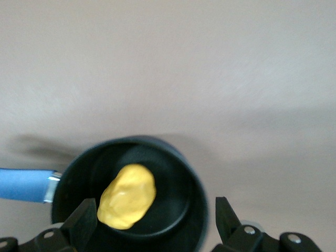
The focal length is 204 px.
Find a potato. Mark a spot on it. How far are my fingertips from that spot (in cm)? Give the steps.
Where the fingertips would meet: pixel (156, 200), depth ≈ 16.4 cm
Potato: pixel (127, 196), depth ≈ 23.4 cm
Ahead = object depth − fingertip depth = 23.4 − 16.4 = 7.0 cm
Right of the fingertips ≈ -3.7 cm
Down from the fingertips ≈ 2.1 cm
Straight-line distance = √(ahead² + right² + down²) = √(7.0² + (-3.7)² + 2.1²) = 8.2 cm
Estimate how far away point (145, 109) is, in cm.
28.4
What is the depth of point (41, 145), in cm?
28.9
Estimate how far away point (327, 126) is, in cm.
28.5
